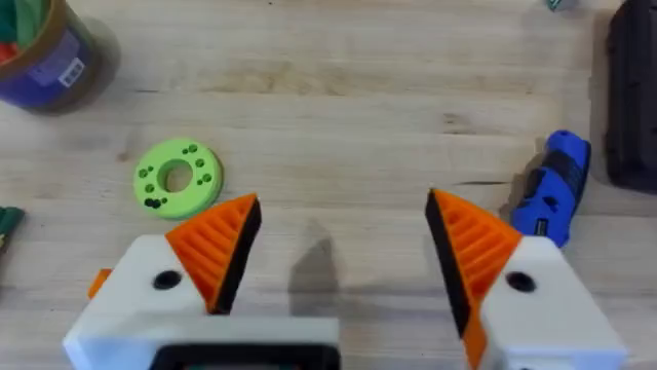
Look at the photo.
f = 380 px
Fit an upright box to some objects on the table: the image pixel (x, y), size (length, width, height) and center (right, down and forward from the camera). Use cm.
1. blue cordless screwdriver: [553, 191]; [12.3, 5.3, 4.2]; [23.2, 0.4, 39.2] cm
2. green plastic ring: [205, 185]; [9.1, 8.6, 2.1]; [-16.0, -0.5, 41.1] cm

